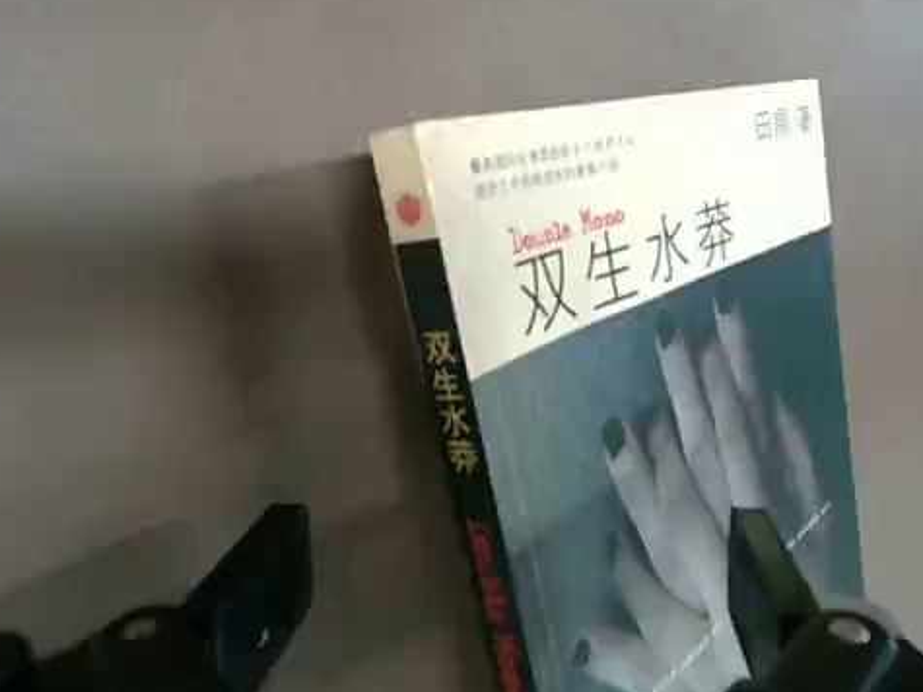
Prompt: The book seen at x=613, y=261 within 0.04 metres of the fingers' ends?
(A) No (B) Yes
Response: (A)

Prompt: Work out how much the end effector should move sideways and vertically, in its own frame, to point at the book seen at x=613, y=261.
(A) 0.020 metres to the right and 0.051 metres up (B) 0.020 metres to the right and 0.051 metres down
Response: (A)

